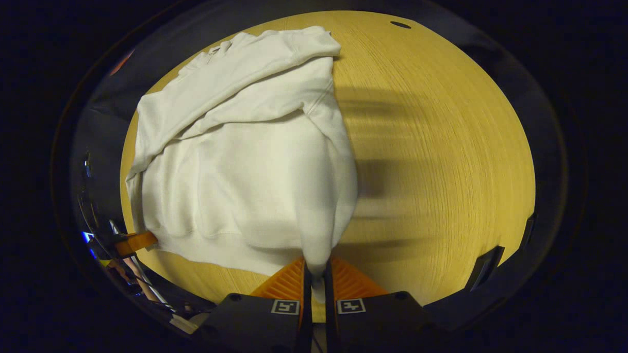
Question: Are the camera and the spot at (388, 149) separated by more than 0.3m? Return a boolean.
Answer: false

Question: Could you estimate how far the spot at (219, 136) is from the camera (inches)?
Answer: 6.3in

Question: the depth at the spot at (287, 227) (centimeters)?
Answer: 13.6cm

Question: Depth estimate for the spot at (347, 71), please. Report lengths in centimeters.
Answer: 17.0cm

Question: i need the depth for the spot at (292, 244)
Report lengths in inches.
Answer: 5.3in

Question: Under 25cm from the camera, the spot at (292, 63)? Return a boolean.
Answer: true

